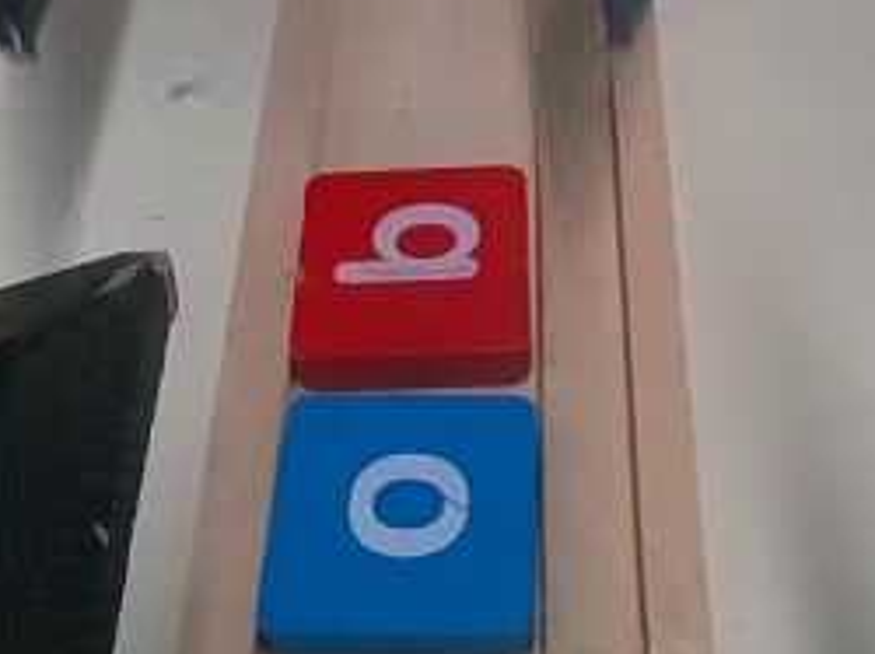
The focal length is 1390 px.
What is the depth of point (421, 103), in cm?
23.4
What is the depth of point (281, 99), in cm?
23.5
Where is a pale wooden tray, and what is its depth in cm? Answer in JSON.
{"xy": [414, 57], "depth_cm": 24.1}
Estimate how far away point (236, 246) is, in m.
0.216
